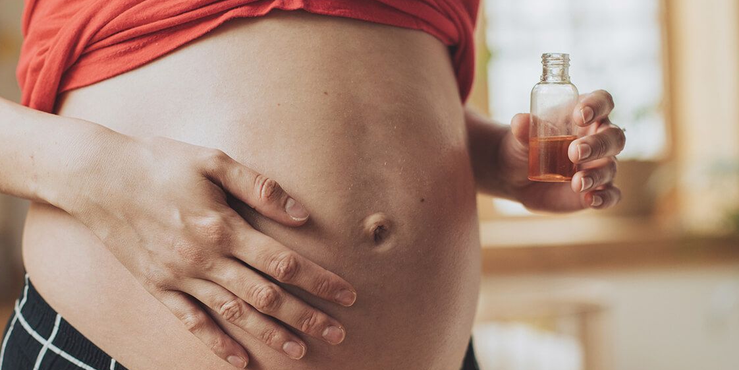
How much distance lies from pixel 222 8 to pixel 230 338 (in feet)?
0.87

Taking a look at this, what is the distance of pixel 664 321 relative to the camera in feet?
9.78

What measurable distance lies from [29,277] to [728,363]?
297 centimetres

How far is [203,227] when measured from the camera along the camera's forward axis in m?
0.53

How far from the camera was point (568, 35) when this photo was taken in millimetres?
3265

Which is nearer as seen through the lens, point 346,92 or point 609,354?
point 346,92

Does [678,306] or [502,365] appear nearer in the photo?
[502,365]

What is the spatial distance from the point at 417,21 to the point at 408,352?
0.30 meters

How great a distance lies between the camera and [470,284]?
73 cm

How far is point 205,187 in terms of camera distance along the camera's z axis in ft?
1.75

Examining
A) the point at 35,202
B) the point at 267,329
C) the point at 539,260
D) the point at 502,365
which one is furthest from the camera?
the point at 539,260

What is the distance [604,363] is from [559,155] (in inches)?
77.2

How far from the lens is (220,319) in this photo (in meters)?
0.58

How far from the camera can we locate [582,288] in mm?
2893

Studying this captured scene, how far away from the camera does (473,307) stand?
2.43ft

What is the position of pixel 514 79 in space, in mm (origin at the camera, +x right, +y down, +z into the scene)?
(613, -447, 3227)

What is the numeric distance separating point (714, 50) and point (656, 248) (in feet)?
2.89

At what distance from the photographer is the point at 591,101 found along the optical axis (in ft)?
2.19

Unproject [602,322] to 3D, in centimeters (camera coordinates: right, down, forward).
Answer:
(76, 45, 249)

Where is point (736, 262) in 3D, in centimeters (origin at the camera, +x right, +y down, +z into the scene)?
(146, 31, 304)

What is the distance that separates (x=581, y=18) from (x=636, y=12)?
0.84 ft

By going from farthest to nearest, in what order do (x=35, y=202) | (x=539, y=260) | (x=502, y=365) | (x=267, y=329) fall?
(x=539, y=260)
(x=502, y=365)
(x=35, y=202)
(x=267, y=329)

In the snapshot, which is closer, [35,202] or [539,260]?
[35,202]
